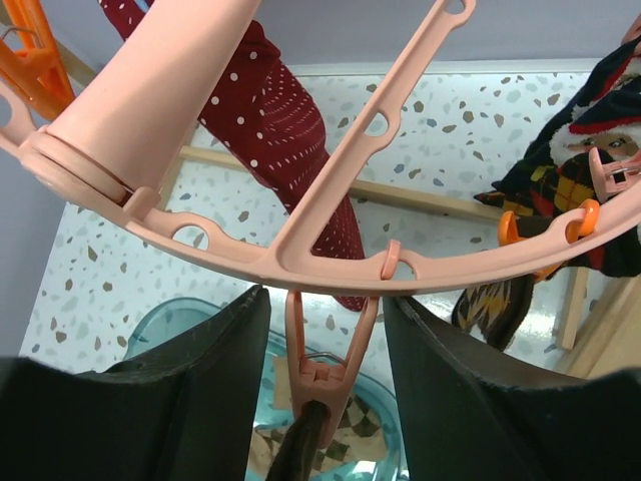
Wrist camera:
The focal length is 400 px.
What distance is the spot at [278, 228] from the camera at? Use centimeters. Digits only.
57.5
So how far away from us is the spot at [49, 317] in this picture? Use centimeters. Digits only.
63.1
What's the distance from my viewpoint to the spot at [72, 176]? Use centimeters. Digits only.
10.2
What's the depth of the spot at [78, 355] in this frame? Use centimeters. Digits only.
60.1
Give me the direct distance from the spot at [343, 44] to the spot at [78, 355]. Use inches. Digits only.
24.5
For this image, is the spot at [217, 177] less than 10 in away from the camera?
No
